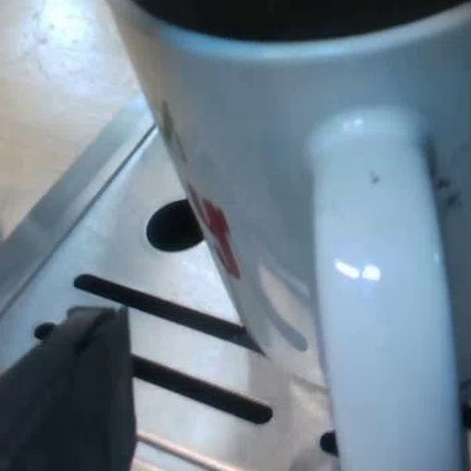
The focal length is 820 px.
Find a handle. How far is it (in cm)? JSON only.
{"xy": [385, 311], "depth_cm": 9.6}
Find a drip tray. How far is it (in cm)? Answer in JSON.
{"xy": [112, 236], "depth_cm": 21.8}
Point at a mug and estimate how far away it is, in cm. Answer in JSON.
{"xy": [352, 186], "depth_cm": 10.6}
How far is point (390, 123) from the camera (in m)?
0.115
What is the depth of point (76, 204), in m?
0.232
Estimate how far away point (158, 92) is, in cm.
12.8
